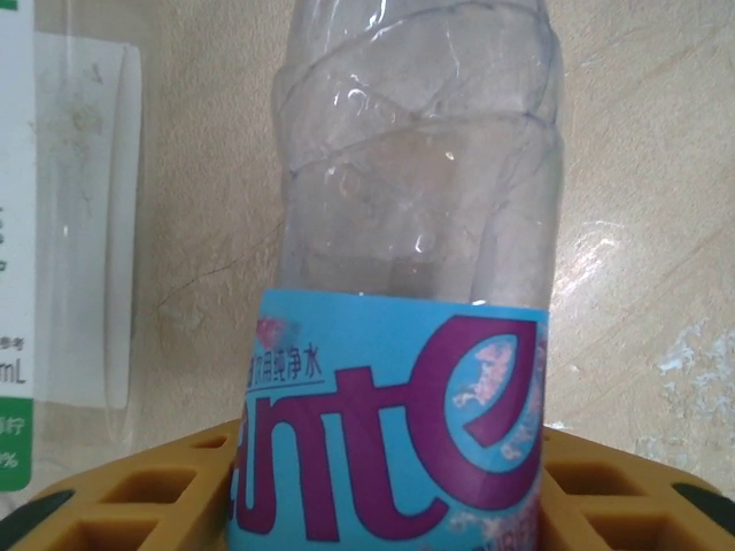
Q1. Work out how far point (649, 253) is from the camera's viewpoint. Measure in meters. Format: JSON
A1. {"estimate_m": 0.125}

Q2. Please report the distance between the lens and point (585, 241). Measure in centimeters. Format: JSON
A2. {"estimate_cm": 12.3}

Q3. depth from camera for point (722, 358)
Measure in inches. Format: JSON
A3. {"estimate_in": 5.2}

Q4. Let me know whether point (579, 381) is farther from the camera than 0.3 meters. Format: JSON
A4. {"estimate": false}

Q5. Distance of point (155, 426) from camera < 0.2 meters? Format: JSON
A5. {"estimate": true}

